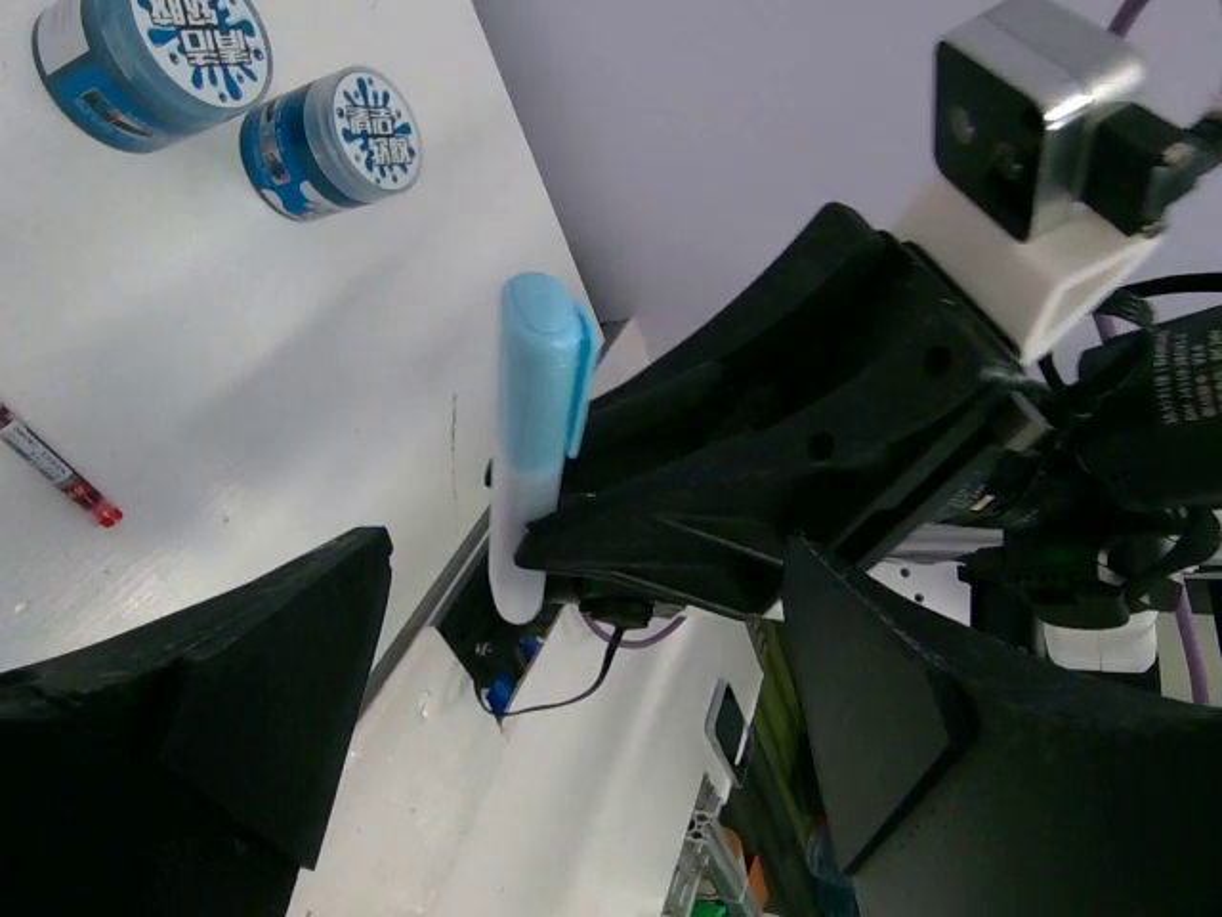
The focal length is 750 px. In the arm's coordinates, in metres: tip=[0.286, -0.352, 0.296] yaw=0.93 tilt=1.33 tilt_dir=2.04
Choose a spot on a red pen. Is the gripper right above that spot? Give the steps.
Red pen: pixel (20, 438)
Where the gripper would land: left of the image
Gap right in the image ≈ 0.009 m
Gap up in the image ≈ 0.050 m
Image right, in the arm's axes = (cos(yaw), sin(yaw)) = (cos(0.93), sin(0.93)) = (0.598, 0.802)
Image up, in the arm's axes = (-sin(yaw), cos(yaw)) = (-0.802, 0.598)
Move = gap right · image right + gap up · image up = 0.009 · (0.598, 0.802) + 0.050 · (-0.802, 0.598) = (-0.035, 0.037) m
Target = tip + move = (0.286, -0.352) + (-0.035, 0.037) = (0.251, -0.315) m
Length of the move = √((-0.035)² + 0.037²) = 0.051 m
Lined up (within 0.02 m)? 0.051 ≥ 0.02, so no
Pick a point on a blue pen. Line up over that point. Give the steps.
Blue pen: pixel (548, 329)
Where the gripper would land: left of the image
Gap right in the image ≈ -0.012 m (measured in the arm's xy plane; from this camera angle, the point appears right of the landing spot)
Gap up in the image ≈ 0.042 m
Image right, in the arm's axes = (cos(yaw), sin(yaw)) = (cos(0.93), sin(0.93)) = (0.598, 0.802)
Image up, in the arm's axes = (-sin(yaw), cos(yaw)) = (-0.802, 0.598)
Move = gap right · image right + gap up · image up = -0.012 · (0.598, 0.802) + 0.042 · (-0.802, 0.598) = (-0.041, 0.015) m
Target = tip + move = (0.286, -0.352) + (-0.041, 0.015) = (0.245, -0.337) m
Length of the move = √((-0.041)² + 0.015²) = 0.044 m
Lined up to begin with (within 0.02 m)? 0.044 ≥ 0.02, so no
